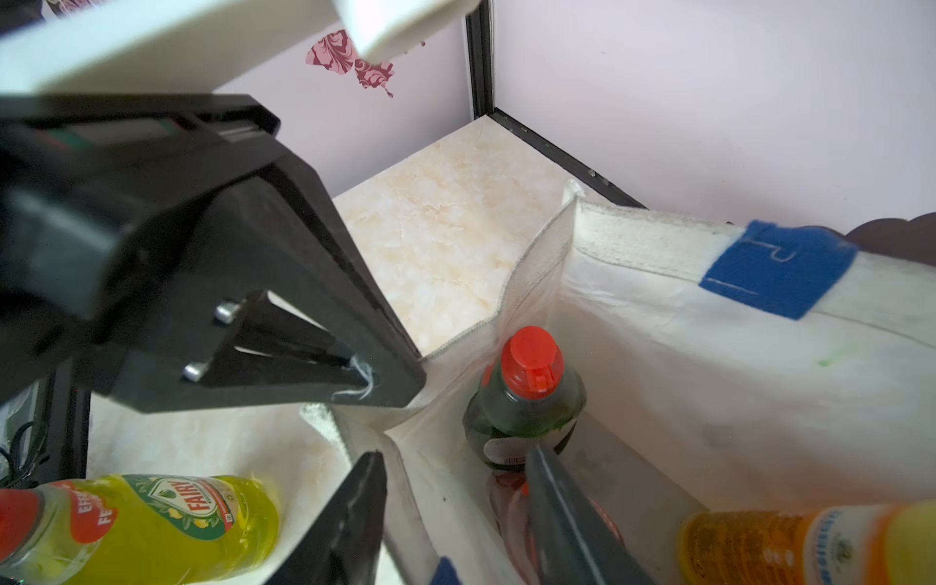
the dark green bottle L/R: right
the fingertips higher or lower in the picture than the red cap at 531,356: lower
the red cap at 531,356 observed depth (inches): 6.1
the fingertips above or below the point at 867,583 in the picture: above
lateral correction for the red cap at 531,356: right
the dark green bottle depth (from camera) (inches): 6.3
